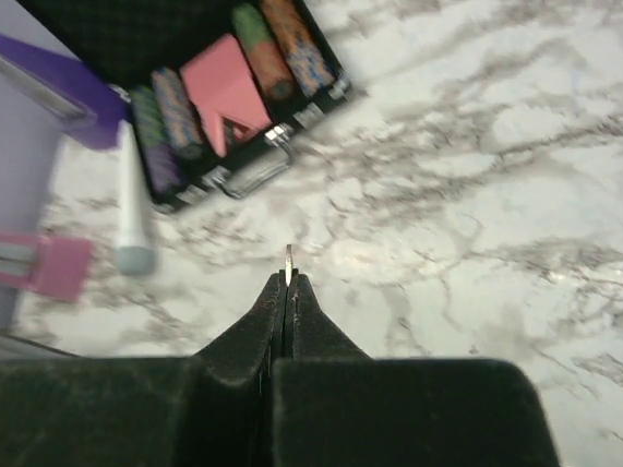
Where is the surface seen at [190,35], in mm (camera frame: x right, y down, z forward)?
(-171, -279, 596)

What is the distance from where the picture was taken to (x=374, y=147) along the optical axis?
1.591ft

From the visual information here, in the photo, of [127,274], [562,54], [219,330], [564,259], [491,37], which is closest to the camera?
[564,259]

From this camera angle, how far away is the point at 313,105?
485mm

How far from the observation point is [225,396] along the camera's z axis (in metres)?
0.043

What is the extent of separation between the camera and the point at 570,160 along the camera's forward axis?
399 millimetres

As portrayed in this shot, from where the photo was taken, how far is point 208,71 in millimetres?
583

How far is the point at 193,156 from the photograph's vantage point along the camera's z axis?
0.569 m

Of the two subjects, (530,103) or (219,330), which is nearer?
(530,103)

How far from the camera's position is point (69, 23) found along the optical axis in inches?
22.13

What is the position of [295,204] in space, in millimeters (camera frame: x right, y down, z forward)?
(-20, -34, 512)

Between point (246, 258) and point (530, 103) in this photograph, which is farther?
point (246, 258)

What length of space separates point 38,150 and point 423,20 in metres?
0.666

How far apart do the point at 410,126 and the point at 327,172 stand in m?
0.107

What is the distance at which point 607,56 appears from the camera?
1.328 ft

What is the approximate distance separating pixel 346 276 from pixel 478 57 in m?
0.276

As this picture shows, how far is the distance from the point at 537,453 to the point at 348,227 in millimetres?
449
